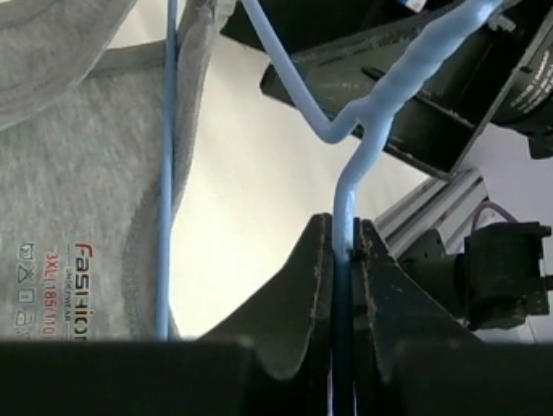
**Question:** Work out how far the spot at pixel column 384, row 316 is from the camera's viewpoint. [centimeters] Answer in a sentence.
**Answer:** The camera is separated from the spot at pixel column 384, row 316 by 8.6 centimeters.

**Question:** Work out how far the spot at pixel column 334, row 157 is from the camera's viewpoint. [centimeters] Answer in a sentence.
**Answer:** The camera is separated from the spot at pixel column 334, row 157 by 58.6 centimeters.

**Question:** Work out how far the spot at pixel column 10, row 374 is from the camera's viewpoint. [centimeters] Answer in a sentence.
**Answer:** The camera is separated from the spot at pixel column 10, row 374 by 3.6 centimeters.

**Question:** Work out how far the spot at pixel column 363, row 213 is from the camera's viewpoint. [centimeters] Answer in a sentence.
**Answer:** The camera is separated from the spot at pixel column 363, row 213 by 60.9 centimeters.

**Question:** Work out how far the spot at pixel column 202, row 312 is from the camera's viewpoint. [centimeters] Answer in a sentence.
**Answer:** The camera is separated from the spot at pixel column 202, row 312 by 42.6 centimeters.

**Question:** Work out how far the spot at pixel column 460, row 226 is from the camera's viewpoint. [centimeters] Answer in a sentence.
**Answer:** The camera is separated from the spot at pixel column 460, row 226 by 76.7 centimeters.

